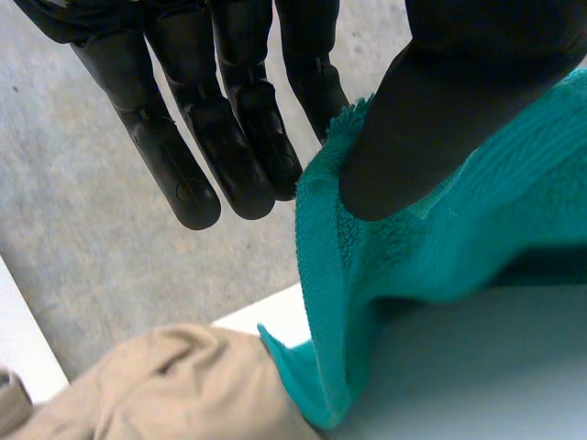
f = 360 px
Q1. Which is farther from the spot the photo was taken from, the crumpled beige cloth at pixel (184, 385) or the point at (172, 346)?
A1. the point at (172, 346)

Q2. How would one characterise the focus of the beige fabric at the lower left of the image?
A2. Blurred and out of focus

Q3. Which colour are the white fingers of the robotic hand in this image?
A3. Black

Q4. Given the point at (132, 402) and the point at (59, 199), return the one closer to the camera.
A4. the point at (132, 402)

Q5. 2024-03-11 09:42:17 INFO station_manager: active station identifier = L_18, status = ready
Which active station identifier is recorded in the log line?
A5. L_18

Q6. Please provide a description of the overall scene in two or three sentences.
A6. A black robotic hand reaches in from the top of the view, with its thumb against a teal fabric that resembles a towel. Crumpled beige fabric lies at the lower left, and a smooth pale surface occupies the lower right. A grey, speckled surface is visible in the background.

